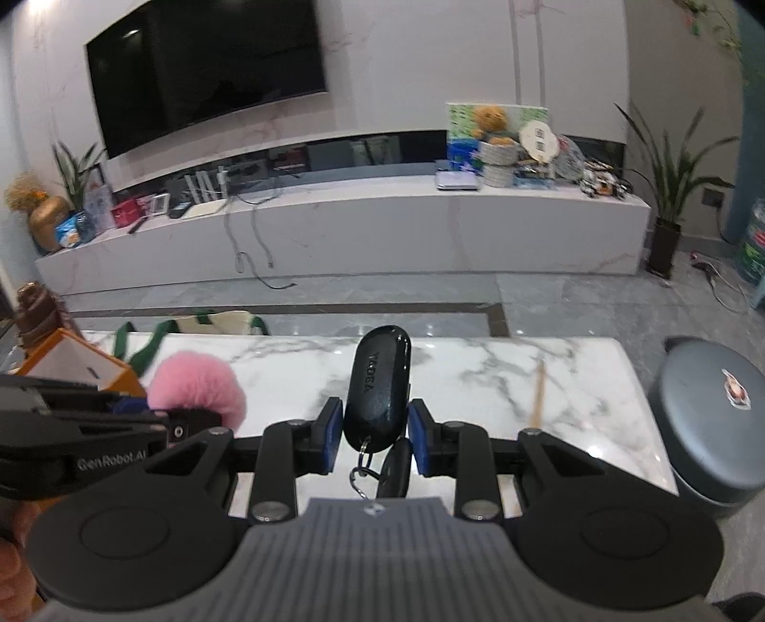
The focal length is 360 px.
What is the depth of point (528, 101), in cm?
108.2
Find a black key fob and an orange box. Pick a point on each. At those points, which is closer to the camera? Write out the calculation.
Black key fob: at (378, 392), depth ≈ 13.7 cm
Orange box: at (81, 361), depth ≈ 35.8 cm
Depths: 13.7 < 35.8
Closer: black key fob
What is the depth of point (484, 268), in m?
1.28
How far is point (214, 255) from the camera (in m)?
1.40
